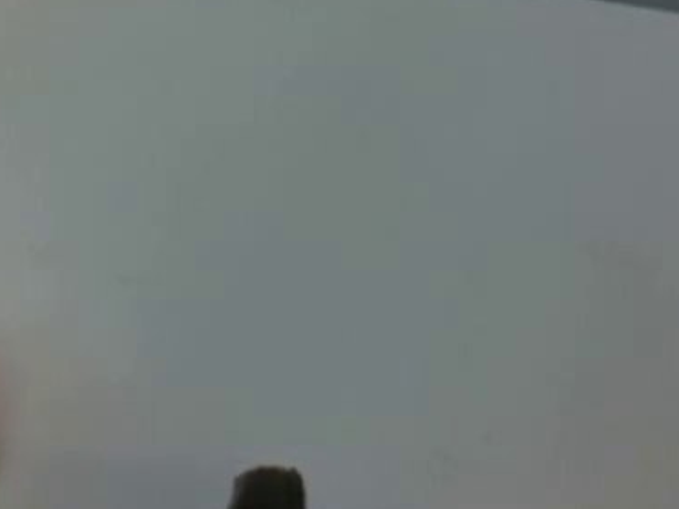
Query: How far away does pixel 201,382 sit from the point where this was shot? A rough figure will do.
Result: 51 centimetres
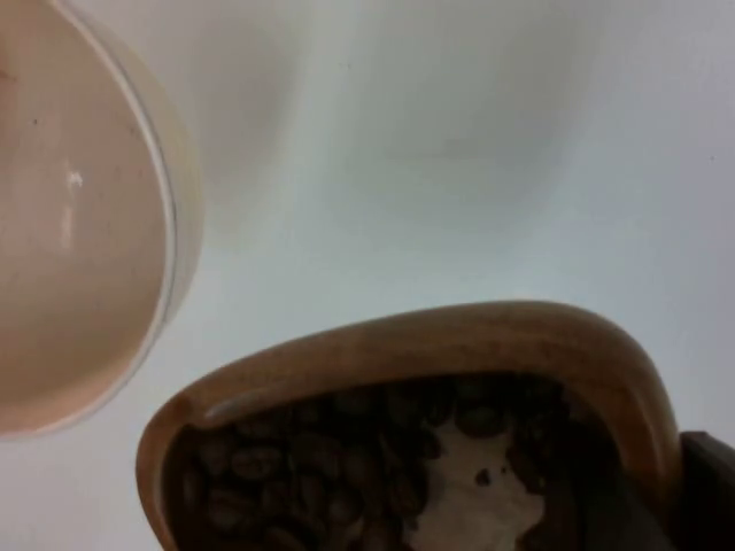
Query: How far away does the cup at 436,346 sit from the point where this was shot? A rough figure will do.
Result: 10 centimetres
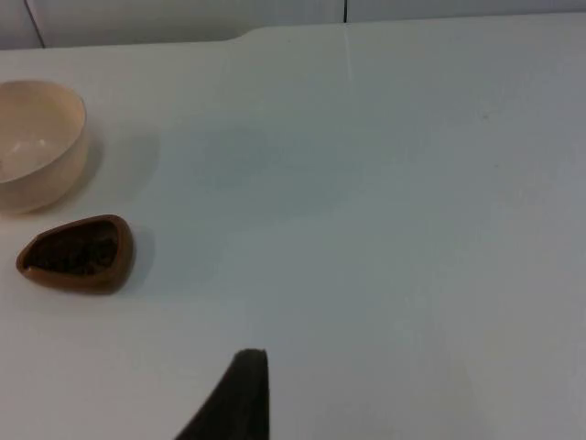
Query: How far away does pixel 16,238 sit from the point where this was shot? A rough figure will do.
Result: 52 centimetres
